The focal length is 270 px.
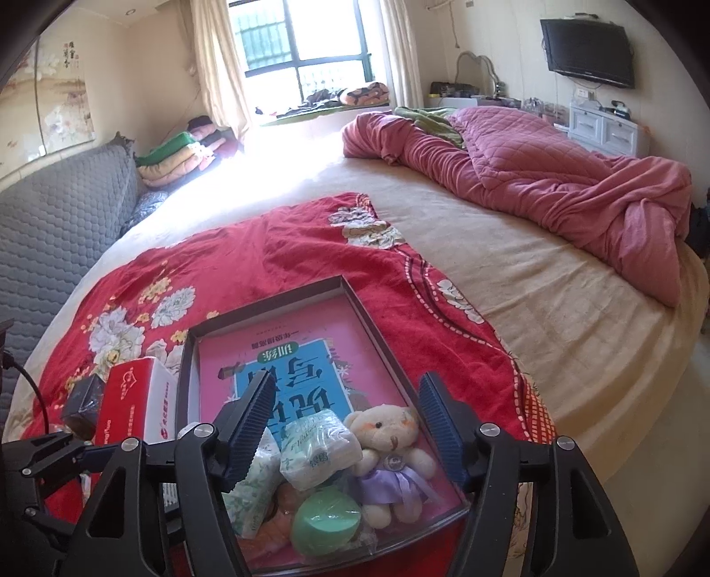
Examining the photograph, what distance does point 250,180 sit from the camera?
3.433 feet

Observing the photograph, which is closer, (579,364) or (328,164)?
(579,364)

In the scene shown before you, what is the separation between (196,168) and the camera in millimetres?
1524

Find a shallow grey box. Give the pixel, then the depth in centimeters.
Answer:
(266,306), 34.9 centimeters

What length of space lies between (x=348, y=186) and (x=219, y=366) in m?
0.627

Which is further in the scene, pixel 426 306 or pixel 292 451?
pixel 426 306

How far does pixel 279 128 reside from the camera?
2.341 m

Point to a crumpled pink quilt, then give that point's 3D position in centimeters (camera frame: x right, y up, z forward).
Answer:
[532, 178], at (40.2, 27.7, 45.8)

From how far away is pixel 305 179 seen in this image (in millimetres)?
877

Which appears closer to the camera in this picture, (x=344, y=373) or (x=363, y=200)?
(x=344, y=373)

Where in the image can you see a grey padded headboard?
(53, 230)

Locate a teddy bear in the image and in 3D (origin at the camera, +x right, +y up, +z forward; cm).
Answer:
(390,439), at (3.0, -9.8, 17.9)

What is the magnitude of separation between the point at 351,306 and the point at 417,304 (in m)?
0.083

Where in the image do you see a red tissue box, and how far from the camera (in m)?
[128, 399], 0.182 m

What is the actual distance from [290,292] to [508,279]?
11.93 inches

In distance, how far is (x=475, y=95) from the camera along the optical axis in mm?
2005

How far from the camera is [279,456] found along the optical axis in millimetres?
180

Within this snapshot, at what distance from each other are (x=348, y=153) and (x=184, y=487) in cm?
119.8

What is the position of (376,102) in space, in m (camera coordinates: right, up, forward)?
(0.291, 2.194, 2.387)

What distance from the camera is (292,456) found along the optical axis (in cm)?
16.1

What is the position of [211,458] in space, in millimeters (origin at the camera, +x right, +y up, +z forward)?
(-41, -46, 65)

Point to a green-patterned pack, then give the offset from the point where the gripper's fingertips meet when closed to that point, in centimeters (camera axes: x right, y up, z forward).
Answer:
[319, 448], offset (-2.0, -5.5, 2.7)

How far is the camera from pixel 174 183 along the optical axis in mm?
1469
